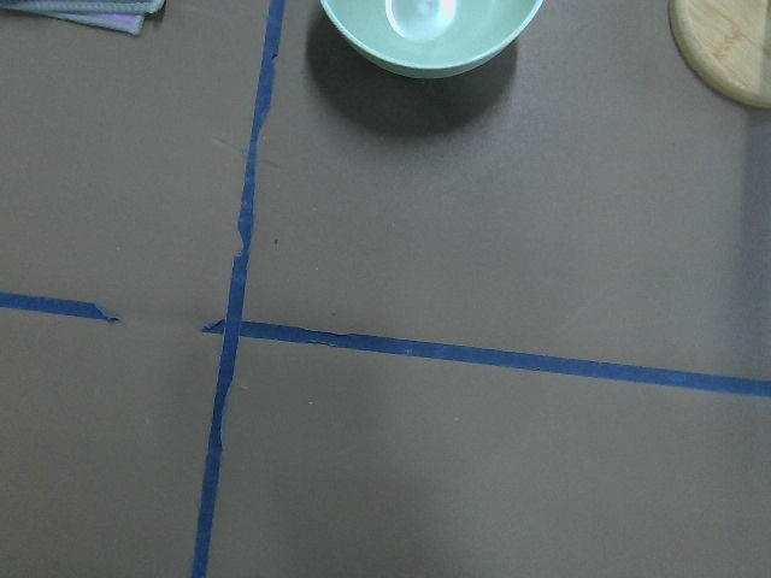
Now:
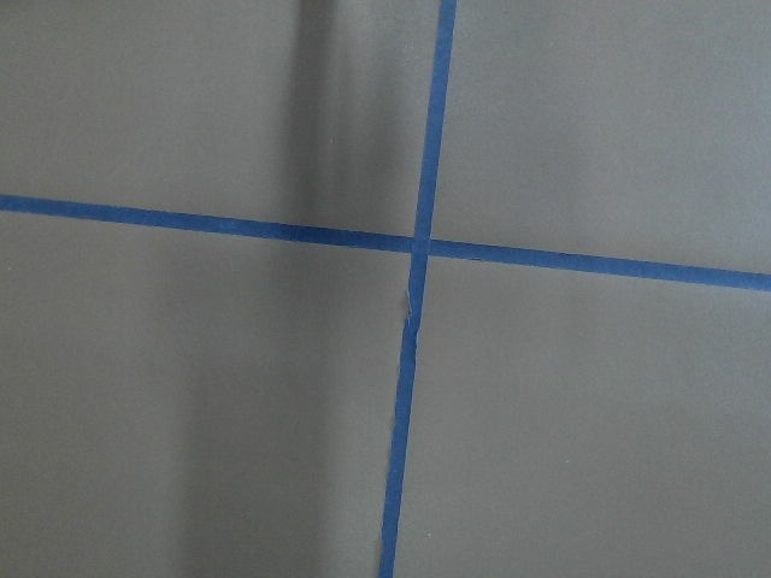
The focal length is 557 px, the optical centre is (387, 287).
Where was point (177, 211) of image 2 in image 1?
[629, 364]
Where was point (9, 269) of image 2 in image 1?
[459, 420]
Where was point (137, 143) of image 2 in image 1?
[589, 297]
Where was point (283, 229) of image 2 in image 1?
[736, 383]
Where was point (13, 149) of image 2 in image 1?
[463, 301]
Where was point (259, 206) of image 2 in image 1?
[711, 360]
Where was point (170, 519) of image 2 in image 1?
out of view
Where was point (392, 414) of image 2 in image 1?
out of view
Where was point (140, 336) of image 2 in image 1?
[592, 490]
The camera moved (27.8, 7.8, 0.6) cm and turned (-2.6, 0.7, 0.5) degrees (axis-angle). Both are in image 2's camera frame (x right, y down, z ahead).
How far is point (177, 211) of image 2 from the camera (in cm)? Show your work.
Match in image 1: (629, 364)
Lens distortion: small
Corrected for the turn = (629, 364) rotated by (2.6, -0.7, -0.5) degrees = (620, 336)
Shift in x = 620 - 177 = 443 px
Pixels from centre = 620 - 387 = 233 px
Depth = (focal length × move right - pixels from centre × move ahead) / shift = (557 × 27.8 - 233 × 0.6) / 443 = (15484.6 - 139.8) / 443 = 15344.8 / 443 = 34.6 cm
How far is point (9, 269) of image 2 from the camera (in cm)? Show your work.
Match in image 1: (459, 420)
Lens distortion: small
Corrected for the turn = (459, 420) rotated by (2.6, -0.7, -0.5) degrees = (452, 393)
Shift in x = 452 - 9 = 443 px
Pixels from centre = 452 - 387 = 65 px
Depth = (focal length × move right - pixels from centre × move ahead) / shift = (557 × 27.8 - 65 × 0.6) / 443 = (15484.6 - 39) / 443 = 15445.6 / 443 = 34.9 cm
